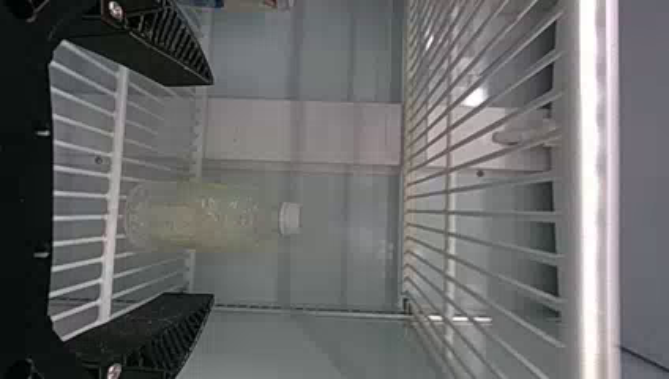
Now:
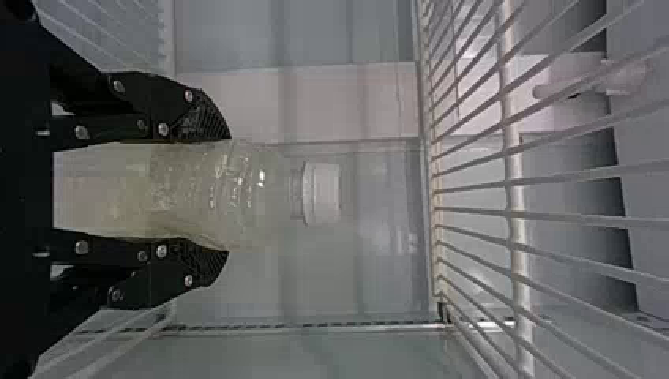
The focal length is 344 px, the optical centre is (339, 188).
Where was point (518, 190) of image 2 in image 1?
[452, 219]
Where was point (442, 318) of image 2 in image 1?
[405, 310]
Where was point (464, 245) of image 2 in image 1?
[429, 255]
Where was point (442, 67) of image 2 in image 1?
[420, 114]
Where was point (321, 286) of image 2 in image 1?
[312, 279]
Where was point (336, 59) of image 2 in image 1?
[339, 96]
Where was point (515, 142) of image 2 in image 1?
[452, 187]
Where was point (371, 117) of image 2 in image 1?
[363, 146]
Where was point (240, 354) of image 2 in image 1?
[246, 325]
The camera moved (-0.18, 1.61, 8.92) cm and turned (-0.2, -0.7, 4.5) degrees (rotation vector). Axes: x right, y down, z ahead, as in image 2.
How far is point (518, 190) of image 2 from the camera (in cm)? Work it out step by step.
Match in image 1: (452, 219)
Lens distortion: small
Without the rotation = (452, 219) rotated by (0.2, 0.7, -4.5) degrees = (459, 209)
Shift in x = 459 − 518 = -59 px
Pixels from centre = 459 − 339 = 120 px
Depth = (focal length × move right − pixels from centre × move ahead) / shift = (344 × (-0.18) − 120 × 8.92) / (-59) = (-61.92 − 1070.4) / (-59) = -1132.32 / (-59) = 19.2 cm
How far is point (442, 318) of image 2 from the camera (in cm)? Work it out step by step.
Match in image 1: (405, 310)
Lens distortion: small
Without the rotation = (405, 310) rotated by (0.2, 0.7, -4.5) degrees = (419, 303)
Shift in x = 419 − 442 = -23 px
Pixels from centre = 419 − 339 = 80 px
Depth = (focal length × move right − pixels from centre × move ahead) / shift = (344 × (-0.18) − 80 × 8.92) / (-23) = (-61.92 − 713.6) / (-23) = -775.52 / (-23) = 33.7 cm
